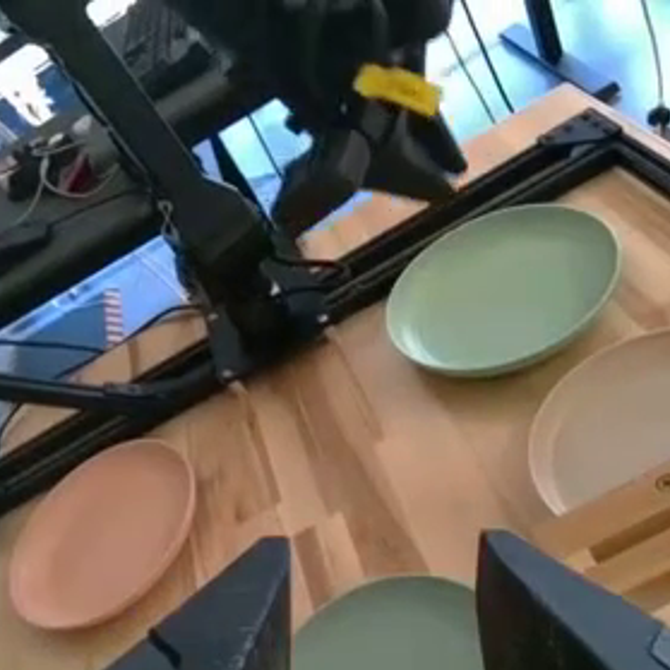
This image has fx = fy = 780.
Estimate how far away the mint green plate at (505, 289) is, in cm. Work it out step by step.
Physical size ≈ 19.5 cm
Edge pixels: (392, 336), (617, 246)
Apparent size = sqrt((617 - 392)^2 + (336 - 246)^2) = 242 px
Distance = focal length * physical size / apparent size = 780 * 19.5 / 242 = 62.9 cm
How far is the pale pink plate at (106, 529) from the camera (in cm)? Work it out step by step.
Physical size ≈ 19.9 cm
Edge pixels: (23, 616), (183, 456)
Apparent size = sqrt((183 - 23)^2 + (616 - 456)^2) = 226 px
Distance = focal length * physical size / apparent size = 780 * 19.9 / 226 = 68.7 cm
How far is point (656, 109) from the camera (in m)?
2.247
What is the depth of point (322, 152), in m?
0.381
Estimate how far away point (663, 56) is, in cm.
243.1
